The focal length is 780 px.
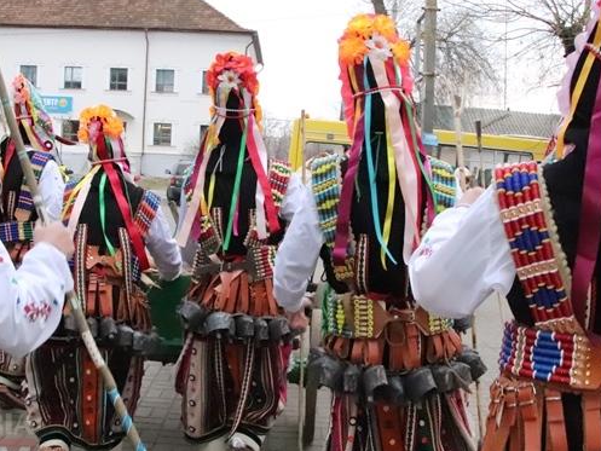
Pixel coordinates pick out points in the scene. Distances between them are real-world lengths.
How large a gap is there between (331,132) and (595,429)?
16.3 m

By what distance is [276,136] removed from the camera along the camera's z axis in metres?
42.2

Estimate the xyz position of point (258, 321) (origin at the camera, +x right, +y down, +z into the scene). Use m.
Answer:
(-0.24, 0.55, 4.46)

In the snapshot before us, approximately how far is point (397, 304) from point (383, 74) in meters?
1.03

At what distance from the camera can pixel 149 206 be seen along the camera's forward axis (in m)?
4.65

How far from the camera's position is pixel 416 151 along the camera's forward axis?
138 inches

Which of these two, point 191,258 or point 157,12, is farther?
point 157,12

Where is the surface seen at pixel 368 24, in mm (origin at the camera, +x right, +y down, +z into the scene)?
(313, -930, 3611)

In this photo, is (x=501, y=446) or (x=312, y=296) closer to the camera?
(x=501, y=446)

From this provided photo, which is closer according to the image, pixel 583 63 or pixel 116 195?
pixel 583 63

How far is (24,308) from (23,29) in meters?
43.9

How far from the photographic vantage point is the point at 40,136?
605 cm

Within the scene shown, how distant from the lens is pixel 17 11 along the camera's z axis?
141 feet

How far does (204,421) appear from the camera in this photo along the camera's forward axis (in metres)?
4.46

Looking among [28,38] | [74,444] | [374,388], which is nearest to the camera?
[374,388]

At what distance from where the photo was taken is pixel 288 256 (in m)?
3.59

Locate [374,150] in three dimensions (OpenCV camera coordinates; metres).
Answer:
(0.33, -0.34, 3.54)

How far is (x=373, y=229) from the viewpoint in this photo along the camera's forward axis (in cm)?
340

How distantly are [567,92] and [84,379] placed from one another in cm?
307

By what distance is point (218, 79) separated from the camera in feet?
15.5

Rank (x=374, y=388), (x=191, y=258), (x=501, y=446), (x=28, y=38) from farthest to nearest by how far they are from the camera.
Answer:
(x=28, y=38) → (x=191, y=258) → (x=374, y=388) → (x=501, y=446)

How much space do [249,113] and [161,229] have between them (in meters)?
0.89

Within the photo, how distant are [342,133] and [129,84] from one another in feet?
90.4
